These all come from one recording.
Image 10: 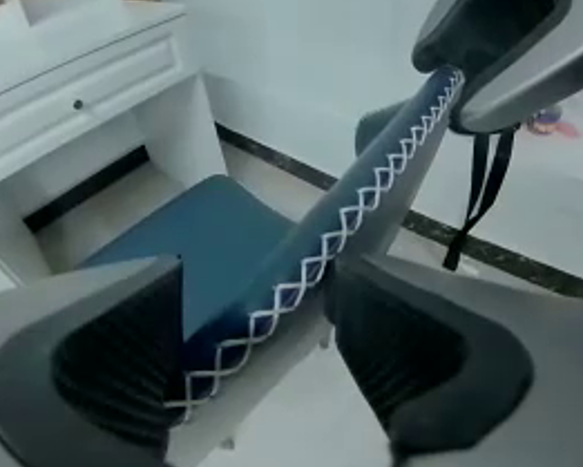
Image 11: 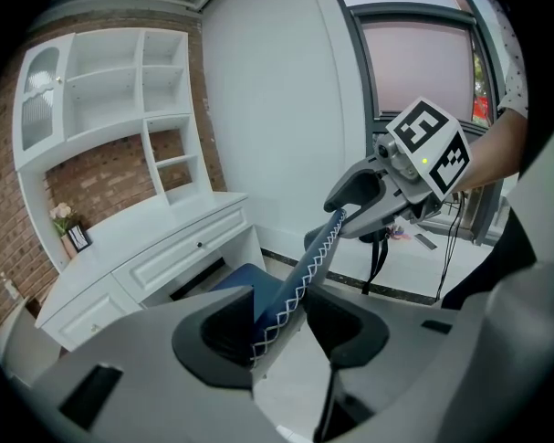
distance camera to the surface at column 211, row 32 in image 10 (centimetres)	104.5
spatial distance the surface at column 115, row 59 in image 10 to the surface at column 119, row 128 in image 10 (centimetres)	80.5
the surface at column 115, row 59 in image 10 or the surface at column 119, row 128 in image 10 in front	surface at column 115, row 59 in image 10
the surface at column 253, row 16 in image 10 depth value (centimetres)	88.0
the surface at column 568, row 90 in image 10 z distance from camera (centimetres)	13.0
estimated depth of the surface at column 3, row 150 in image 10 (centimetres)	47.2
